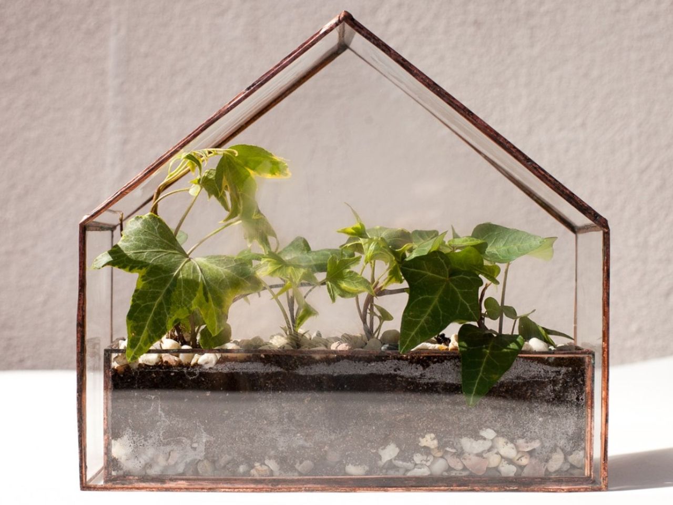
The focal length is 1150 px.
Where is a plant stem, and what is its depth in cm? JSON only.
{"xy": [502, 299], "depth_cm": 56.4}
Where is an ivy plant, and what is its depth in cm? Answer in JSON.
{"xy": [332, 269], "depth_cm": 54.5}
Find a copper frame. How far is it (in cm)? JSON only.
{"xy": [245, 124], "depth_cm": 56.4}
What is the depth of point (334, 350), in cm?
53.8
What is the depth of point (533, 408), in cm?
54.4
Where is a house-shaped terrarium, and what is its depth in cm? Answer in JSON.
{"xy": [344, 299], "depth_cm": 55.5}
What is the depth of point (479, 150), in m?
0.56
